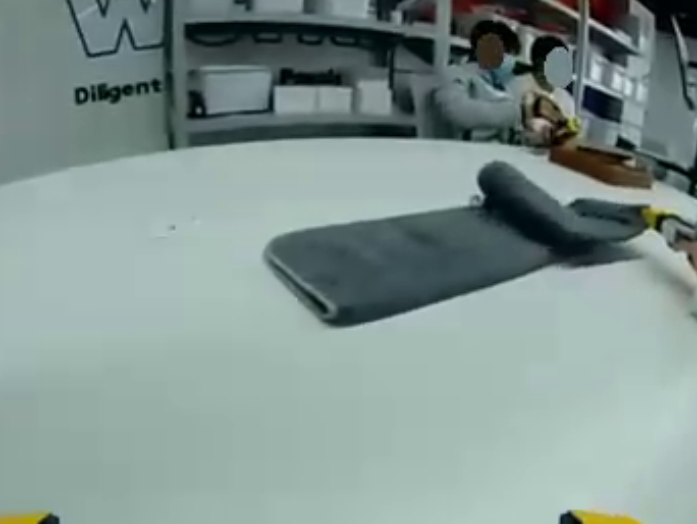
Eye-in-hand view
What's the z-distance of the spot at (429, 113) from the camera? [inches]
68.0 in.
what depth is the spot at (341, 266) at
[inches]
14.9 in.
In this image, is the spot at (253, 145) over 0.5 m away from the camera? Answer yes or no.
Yes.
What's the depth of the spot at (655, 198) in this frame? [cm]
106.4 cm.
